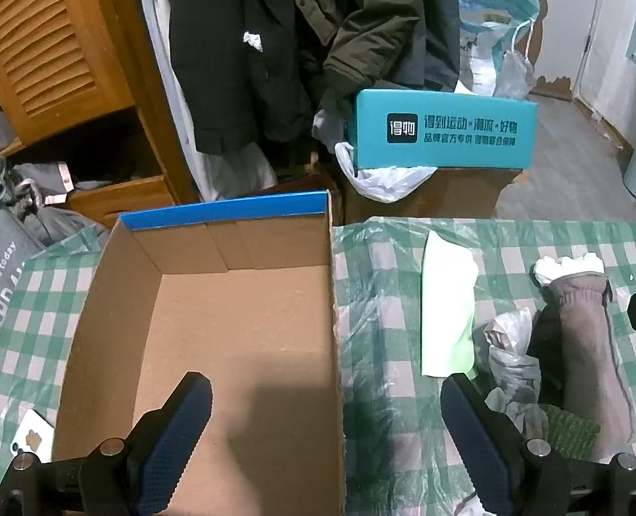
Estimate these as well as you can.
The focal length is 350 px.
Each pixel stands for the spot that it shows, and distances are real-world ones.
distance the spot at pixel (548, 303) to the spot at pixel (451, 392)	13.5 in
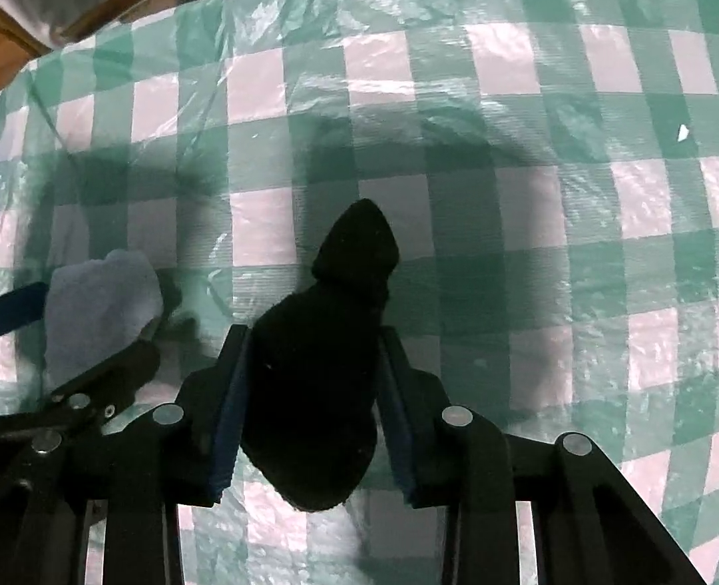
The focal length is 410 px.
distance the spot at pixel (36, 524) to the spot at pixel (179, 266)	6.0 in
